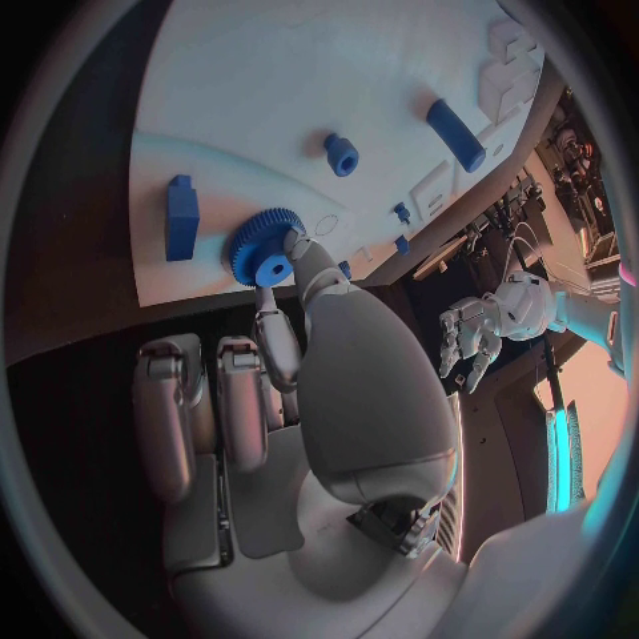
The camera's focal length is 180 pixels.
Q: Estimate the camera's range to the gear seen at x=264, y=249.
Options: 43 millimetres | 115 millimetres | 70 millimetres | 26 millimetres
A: 115 millimetres
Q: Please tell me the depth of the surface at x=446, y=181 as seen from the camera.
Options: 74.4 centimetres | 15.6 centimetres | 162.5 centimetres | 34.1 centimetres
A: 15.6 centimetres
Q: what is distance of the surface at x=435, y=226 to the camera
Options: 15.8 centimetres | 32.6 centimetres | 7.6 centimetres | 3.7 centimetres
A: 32.6 centimetres
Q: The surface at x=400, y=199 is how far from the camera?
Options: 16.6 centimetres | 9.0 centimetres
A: 16.6 centimetres
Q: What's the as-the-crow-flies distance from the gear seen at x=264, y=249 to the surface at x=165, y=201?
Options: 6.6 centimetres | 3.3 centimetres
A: 6.6 centimetres
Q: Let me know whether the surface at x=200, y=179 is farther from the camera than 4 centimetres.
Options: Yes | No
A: Yes
